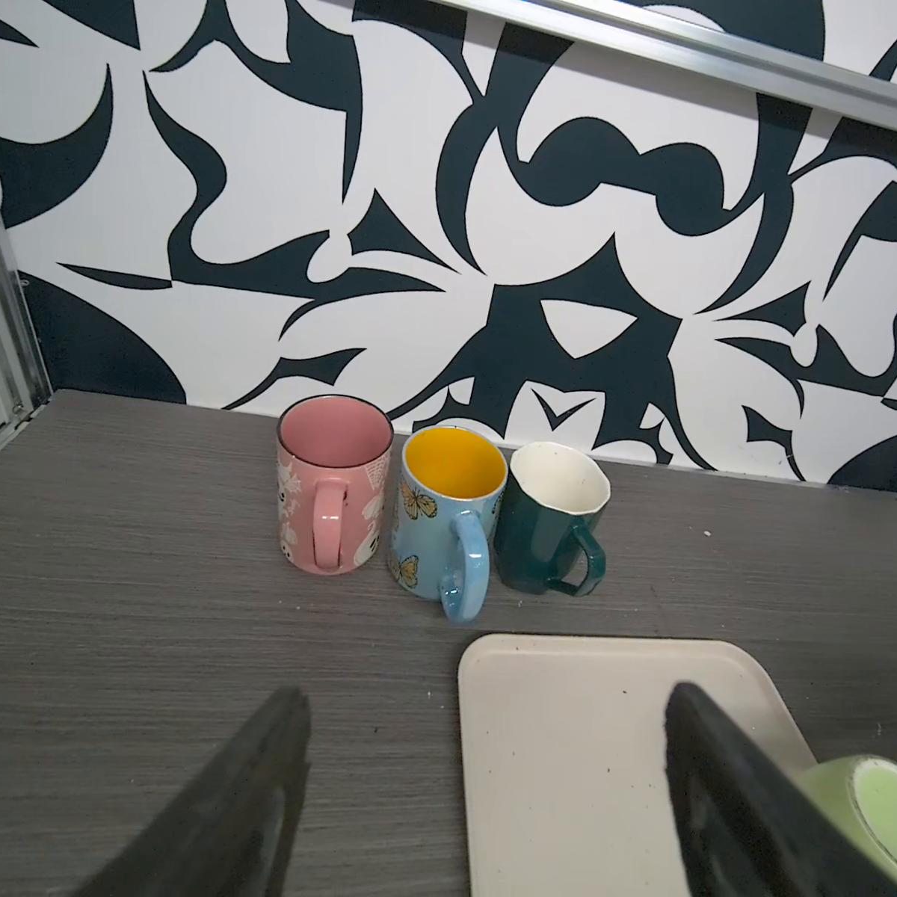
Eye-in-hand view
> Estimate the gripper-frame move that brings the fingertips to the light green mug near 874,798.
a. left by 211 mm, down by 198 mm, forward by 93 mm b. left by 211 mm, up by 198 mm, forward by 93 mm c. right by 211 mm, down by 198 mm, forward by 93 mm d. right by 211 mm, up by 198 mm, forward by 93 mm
c.
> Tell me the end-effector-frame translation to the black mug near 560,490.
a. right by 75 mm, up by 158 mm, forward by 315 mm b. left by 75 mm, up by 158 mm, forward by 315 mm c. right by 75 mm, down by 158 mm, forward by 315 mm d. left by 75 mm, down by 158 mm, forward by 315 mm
c.
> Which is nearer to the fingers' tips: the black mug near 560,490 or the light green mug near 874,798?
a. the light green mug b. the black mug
a.
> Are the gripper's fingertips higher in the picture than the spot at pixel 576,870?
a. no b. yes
b.
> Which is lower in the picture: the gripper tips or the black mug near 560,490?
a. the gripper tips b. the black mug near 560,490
a.
